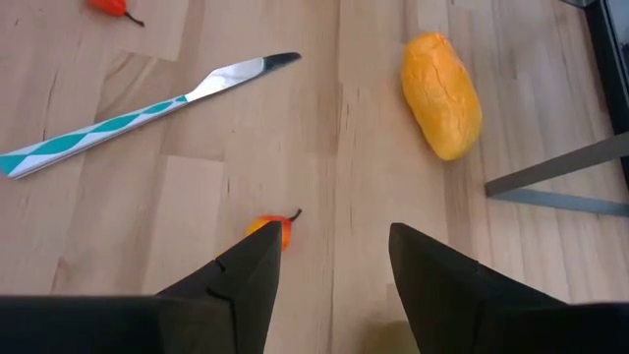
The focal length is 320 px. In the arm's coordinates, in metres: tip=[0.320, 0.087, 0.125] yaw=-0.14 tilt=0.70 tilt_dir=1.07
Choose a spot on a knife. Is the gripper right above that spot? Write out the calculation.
Knife: pixel (35, 156)
Spot straight below the gripper: (271, 255)
Error right in the image ≈ -0.157 m
Error up in the image ≈ 0.058 m
Image right, in the arm's axes = (cos(yaw), sin(yaw)) = (cos(-0.14), sin(-0.14)) = (0.990, -0.140)
Image up, in the arm's axes = (-sin(yaw), cos(yaw)) = (0.140, 0.990)
Move = error right × image right + error up × image up = -0.157 × (0.990, -0.140) + 0.058 × (0.140, 0.990) = (-0.147, 0.079) m
Goal = tip + move = (0.320, 0.087) + (-0.147, 0.079) = (0.173, 0.166) m
Length of the move = √((-0.147)² + 0.079²) = 0.167 m
Lined up (within 0.02 m)? 0.167 ≥ 0.02, so no
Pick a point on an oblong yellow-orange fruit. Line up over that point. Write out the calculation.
Oblong yellow-orange fruit: pixel (439, 92)
Spot straight below the gripper: (271, 255)
Error right in the image ≈ 0.133 m
Error up in the image ≈ 0.137 m
Image right, in the arm's axes = (cos(yaw), sin(yaw)) = (cos(-0.14), sin(-0.14)) = (0.990, -0.140)
Image up, in the arm's axes = (-sin(yaw), cos(yaw)) = (0.140, 0.990)
Move = error right × image right + error up × image up = 0.133 × (0.990, -0.140) + 0.137 × (0.140, 0.990) = (0.151, 0.117) m
Goal = tip + move = (0.320, 0.087) + (0.151, 0.117) = (0.471, 0.204) m
Length of the move = √(0.151² + 0.117²) = 0.191 m
Lined up before moving (within 0.02 m)? 0.191 ≥ 0.02, so no
